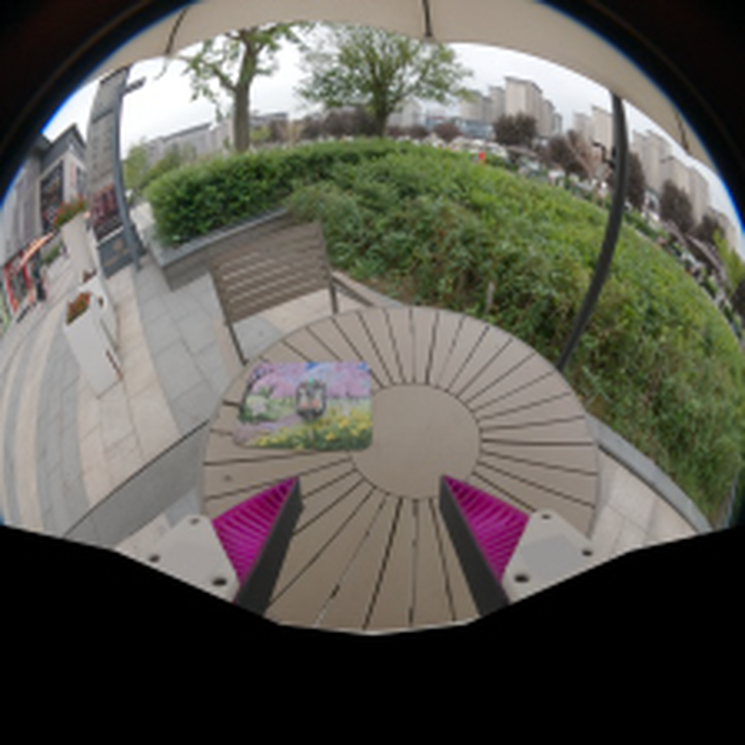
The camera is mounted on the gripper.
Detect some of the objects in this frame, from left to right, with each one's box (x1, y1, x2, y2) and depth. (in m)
- green hedge: [146, 140, 412, 246]; 2.294 m
- brown slatted chair: [210, 223, 372, 366]; 1.096 m
- colorful floral placemat: [233, 363, 372, 452]; 0.556 m

